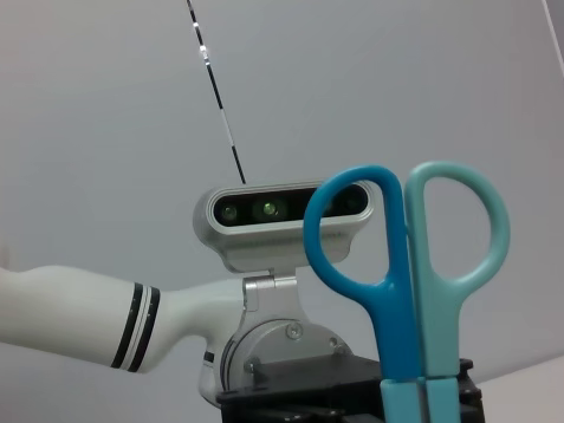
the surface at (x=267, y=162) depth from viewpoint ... 0.85 metres.
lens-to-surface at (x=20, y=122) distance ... 0.82 metres.
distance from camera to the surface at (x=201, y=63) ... 0.84 metres.
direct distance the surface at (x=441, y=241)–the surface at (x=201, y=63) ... 0.36 metres.
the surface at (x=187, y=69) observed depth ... 0.83 metres.
